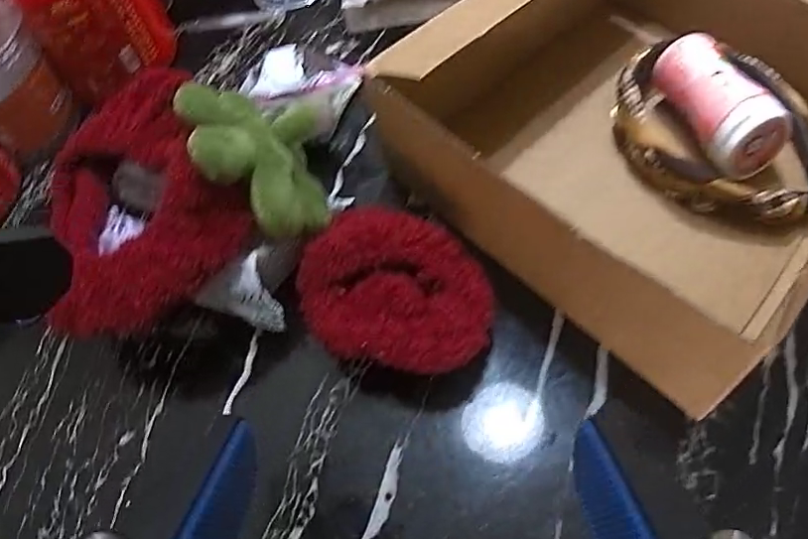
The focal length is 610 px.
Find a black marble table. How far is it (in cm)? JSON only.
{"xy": [381, 531], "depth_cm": 26.3}
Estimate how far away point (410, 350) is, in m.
0.275
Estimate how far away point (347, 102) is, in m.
0.411
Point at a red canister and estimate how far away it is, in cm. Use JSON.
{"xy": [93, 5], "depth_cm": 38.4}
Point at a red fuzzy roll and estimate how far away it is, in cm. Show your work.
Position in the image: (396, 293)
Opposite edges: (296, 266), (494, 314)
Size in pixels = √((494 - 296)² + (314 - 266)²) = 204 px
Physical size ≈ 10.3 cm
Distance from the camera = focal length × physical size / size in pixels = 610 × 10.3 / 204 = 30.8 cm
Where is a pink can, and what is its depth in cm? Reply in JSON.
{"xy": [719, 99], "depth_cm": 30.7}
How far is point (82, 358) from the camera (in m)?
0.339
